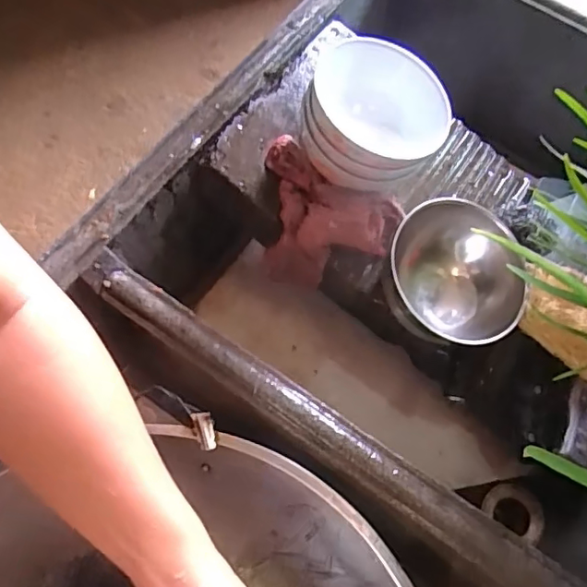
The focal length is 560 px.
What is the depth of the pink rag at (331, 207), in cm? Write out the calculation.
Edge pixels: (292, 137), (292, 278)
True span ≈ 12.1 cm
Apparent span = 278 - 137 = 141 px
Depth = focal length · true span / apparent span = 560 · 12.1 / 141 = 48.1 cm
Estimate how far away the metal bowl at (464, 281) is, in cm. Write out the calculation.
Edge pixels: (455, 198), (455, 346)
True span ≈ 11.8 cm
Apparent span = 346 - 198 = 148 px
Depth = focal length · true span / apparent span = 560 · 11.8 / 148 = 44.6 cm
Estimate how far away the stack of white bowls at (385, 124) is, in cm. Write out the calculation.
Edge pixels: (376, 38), (376, 193)
True span ≈ 12.3 cm
Apparent span = 193 - 38 = 155 px
Depth = focal length · true span / apparent span = 560 · 12.3 / 155 = 44.4 cm
